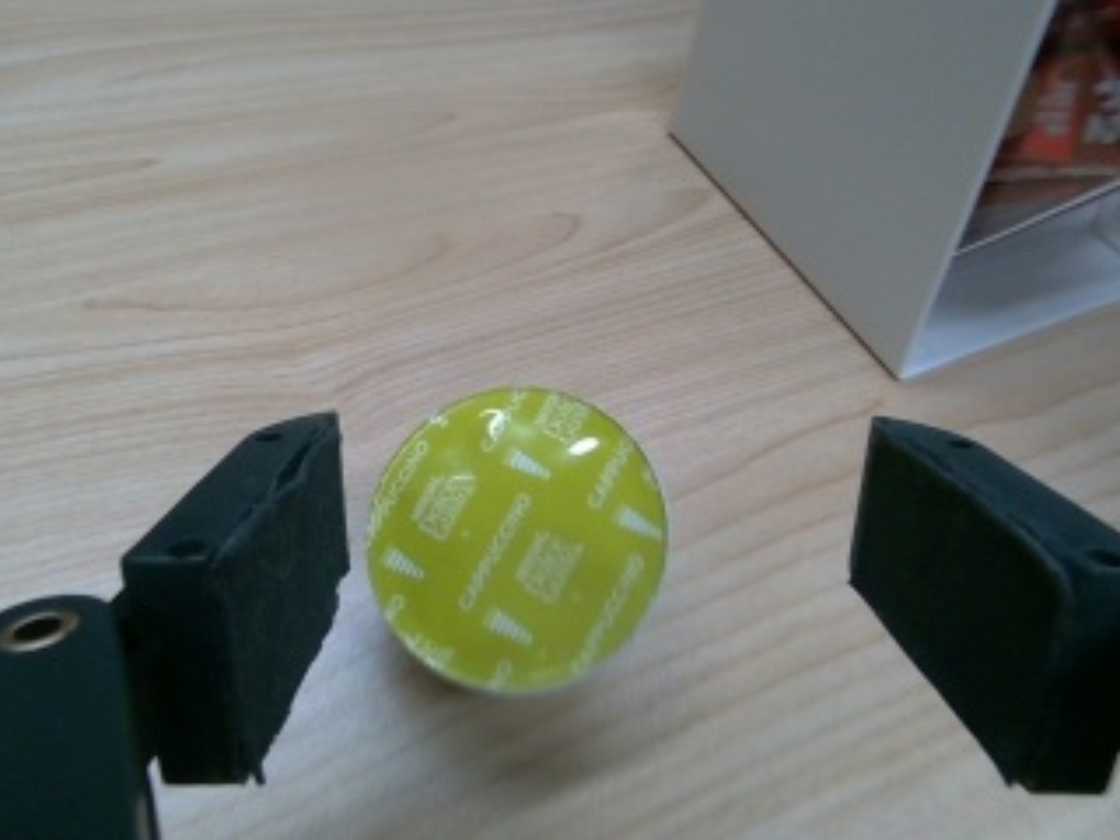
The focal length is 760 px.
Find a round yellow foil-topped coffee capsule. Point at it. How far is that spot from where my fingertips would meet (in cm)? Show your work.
Where the fingertips would meet: pixel (590, 471), depth ≈ 11.4 cm
Round yellow foil-topped coffee capsule: pixel (516, 537), depth ≈ 12.3 cm
Forward = object depth - fingertip depth = 12.3 - 11.4 = 0.9 cm
Right of the fingertips ≈ -1.1 cm
Down from the fingertips ≈ 1.1 cm
Straight-line distance = √(forward² + right² + down²) = √(0.9² + (-1.1)² + 1.1²) = 1.8 cm
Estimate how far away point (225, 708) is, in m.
0.070
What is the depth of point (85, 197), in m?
0.219
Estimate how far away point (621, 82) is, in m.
0.292
